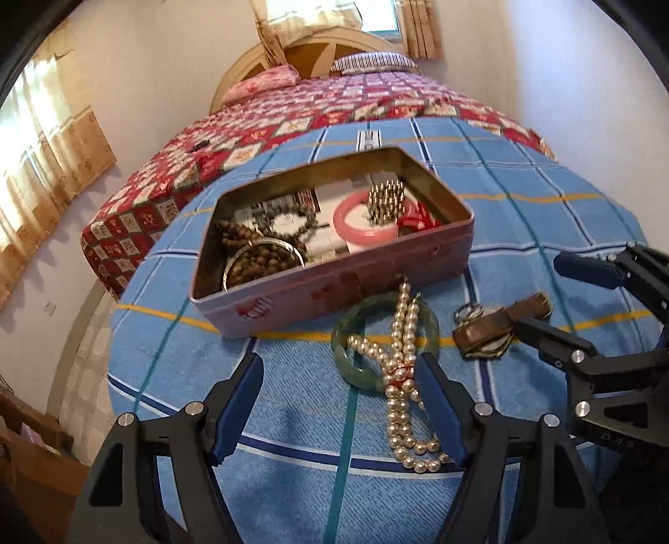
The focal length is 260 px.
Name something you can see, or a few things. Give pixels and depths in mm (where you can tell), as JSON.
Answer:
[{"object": "pink bangle", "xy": [360, 222]}, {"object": "pearl necklace", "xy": [402, 393]}, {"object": "pink tin box", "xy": [335, 289], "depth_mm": 159}, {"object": "green bangle", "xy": [356, 360]}, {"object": "red patterned quilt", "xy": [335, 109], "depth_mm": 524}]

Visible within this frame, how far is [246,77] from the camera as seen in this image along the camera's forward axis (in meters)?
1.592

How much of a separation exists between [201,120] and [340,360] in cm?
193.7

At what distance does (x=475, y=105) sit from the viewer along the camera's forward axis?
51.3cm

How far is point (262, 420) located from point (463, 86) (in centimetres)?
259.2

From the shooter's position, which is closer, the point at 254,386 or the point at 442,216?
the point at 254,386

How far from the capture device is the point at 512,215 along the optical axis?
0.198 meters

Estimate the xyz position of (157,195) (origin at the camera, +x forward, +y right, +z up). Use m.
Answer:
(0.519, -0.471, 0.242)

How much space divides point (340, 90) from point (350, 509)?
48.03 inches

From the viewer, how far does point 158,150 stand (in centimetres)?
174.7

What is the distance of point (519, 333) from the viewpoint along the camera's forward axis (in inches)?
4.67

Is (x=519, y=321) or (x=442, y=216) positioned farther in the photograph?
(x=442, y=216)

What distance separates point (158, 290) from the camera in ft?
0.697

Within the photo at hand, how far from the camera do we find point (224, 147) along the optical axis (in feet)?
1.721

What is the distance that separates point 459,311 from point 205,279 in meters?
0.183

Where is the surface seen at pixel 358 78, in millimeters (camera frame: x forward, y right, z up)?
(1202, 129, 1306)

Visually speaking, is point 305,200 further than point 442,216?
Yes

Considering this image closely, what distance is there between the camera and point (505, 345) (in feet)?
0.426
